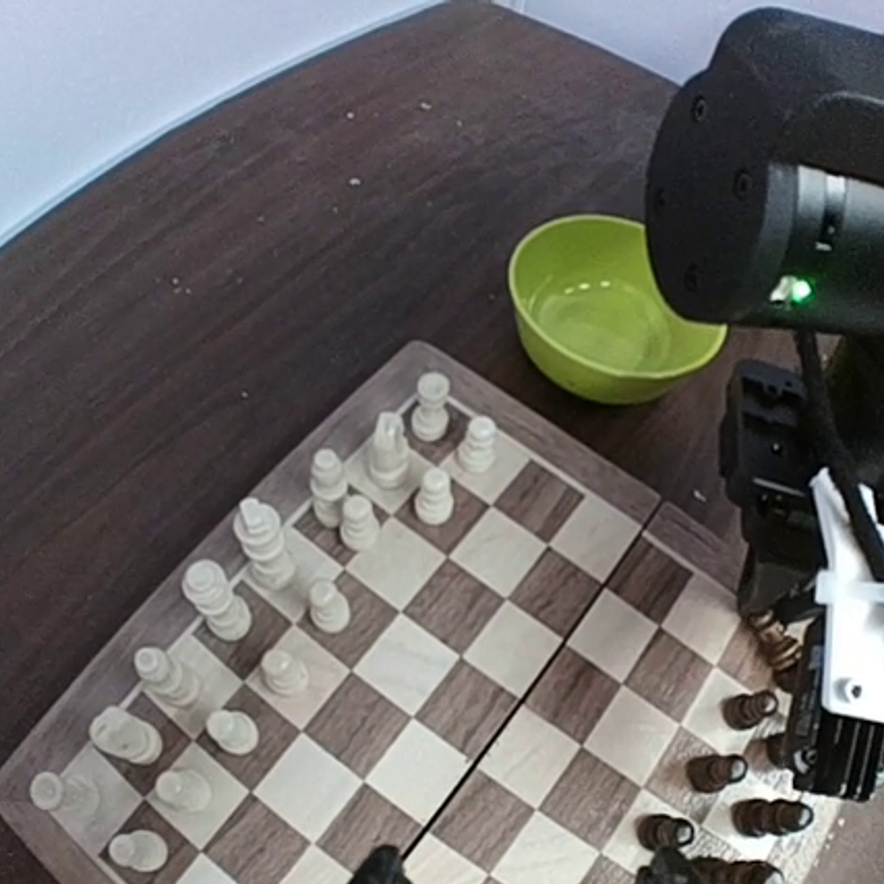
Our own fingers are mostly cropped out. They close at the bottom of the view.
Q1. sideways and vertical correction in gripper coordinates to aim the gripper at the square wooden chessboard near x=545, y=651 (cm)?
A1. 0.7 centimetres right; 7.5 centimetres down

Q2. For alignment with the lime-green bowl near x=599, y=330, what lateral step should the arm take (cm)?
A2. 3.9 centimetres right

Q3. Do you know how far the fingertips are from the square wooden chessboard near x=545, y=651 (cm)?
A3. 18.1 centimetres

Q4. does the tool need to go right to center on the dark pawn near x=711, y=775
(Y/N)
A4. Y

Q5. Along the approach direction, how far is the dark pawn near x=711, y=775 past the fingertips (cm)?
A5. 12.2 centimetres

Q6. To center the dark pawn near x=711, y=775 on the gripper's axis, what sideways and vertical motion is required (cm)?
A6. 7.0 centimetres right; 10.5 centimetres down

